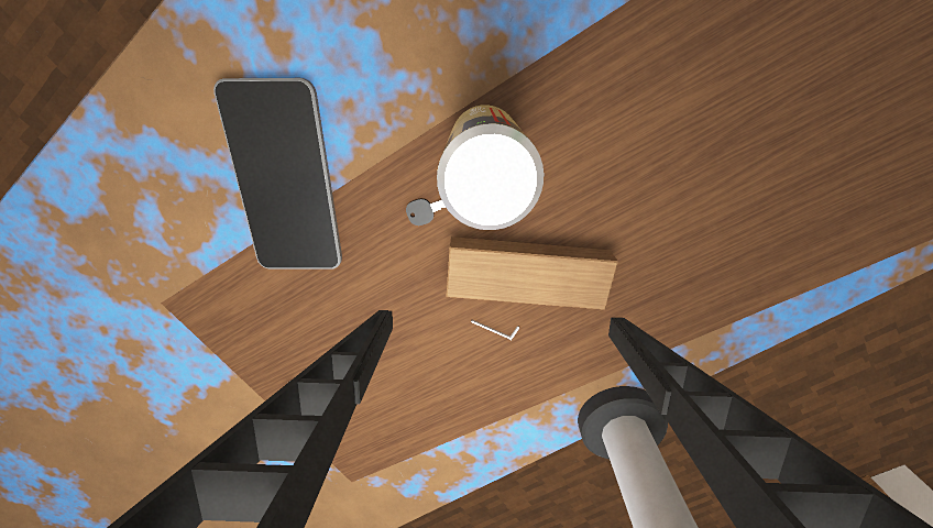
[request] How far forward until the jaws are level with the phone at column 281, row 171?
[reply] Around 0.207 meters
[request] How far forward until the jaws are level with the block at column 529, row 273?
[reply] Around 0.201 meters
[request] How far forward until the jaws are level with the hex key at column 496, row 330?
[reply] Around 0.236 meters
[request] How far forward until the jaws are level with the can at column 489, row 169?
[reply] Around 0.079 meters
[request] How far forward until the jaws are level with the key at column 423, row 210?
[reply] Around 0.217 meters
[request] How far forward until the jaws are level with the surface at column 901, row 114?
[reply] Around 0.210 meters
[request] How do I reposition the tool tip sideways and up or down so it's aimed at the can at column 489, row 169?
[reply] Left by 0.002 meters, up by 0.043 meters
